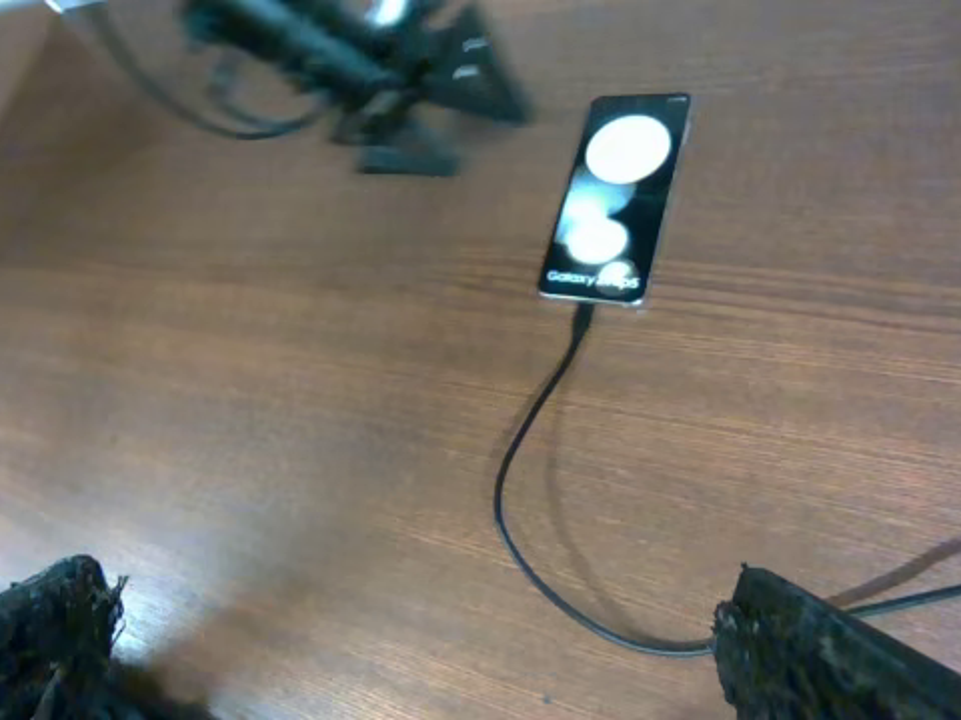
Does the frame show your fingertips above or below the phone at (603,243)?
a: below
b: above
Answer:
a: below
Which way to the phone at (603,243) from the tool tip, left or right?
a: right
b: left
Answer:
a: right
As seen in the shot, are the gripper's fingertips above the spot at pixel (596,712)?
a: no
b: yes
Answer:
b: yes
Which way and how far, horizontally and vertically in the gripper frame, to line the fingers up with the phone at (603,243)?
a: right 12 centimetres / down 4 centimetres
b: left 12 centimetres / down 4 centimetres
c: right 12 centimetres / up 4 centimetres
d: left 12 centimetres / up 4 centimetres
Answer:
a: right 12 centimetres / down 4 centimetres
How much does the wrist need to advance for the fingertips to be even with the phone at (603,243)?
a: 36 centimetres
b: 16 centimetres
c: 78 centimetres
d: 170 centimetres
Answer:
a: 36 centimetres
